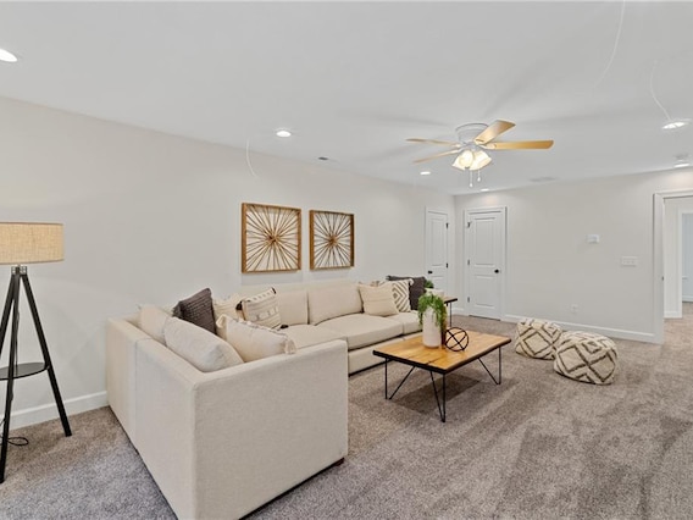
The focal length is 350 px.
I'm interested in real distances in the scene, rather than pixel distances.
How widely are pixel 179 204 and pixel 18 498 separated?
237cm

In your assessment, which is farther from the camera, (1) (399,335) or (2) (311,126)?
(1) (399,335)

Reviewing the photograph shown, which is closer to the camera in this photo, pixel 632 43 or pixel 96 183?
pixel 632 43

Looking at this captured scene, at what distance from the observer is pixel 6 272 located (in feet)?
8.20

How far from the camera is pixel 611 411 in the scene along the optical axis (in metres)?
2.85

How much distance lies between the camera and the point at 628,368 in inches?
153

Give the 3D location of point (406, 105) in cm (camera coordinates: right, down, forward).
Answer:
(45, -117, 263)

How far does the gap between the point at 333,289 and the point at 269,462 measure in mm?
2774

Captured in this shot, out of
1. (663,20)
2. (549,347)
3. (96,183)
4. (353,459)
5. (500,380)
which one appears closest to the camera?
(663,20)

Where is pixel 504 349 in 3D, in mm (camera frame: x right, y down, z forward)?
(2055, 1168, 4562)

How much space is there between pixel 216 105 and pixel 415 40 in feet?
5.20

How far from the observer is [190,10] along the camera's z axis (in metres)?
1.58

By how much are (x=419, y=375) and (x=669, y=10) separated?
314 centimetres

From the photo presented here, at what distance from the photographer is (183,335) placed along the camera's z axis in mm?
1920

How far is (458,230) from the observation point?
700cm

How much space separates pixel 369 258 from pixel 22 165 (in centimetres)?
398

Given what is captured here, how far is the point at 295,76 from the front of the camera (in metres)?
2.20

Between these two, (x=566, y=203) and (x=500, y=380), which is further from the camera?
(x=566, y=203)

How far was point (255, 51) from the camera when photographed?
6.29ft

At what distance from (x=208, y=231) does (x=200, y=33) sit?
212 cm

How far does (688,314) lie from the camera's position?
672cm

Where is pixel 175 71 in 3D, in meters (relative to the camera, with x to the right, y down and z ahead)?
(-1.06, -1.16, 2.13)

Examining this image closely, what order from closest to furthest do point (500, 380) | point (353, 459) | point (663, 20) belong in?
point (663, 20)
point (353, 459)
point (500, 380)
